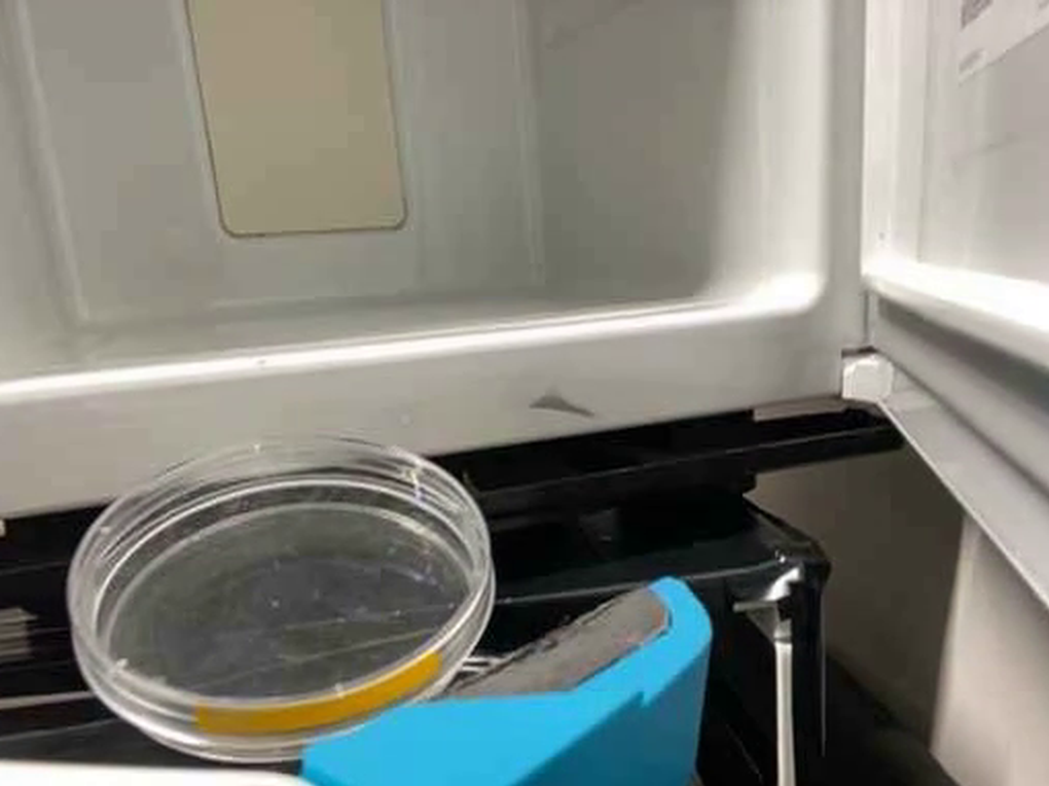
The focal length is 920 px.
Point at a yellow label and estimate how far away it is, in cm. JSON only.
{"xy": [377, 694], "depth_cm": 17.8}
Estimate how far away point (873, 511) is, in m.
0.41
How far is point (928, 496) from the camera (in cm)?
36.5
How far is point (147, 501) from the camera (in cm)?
23.3
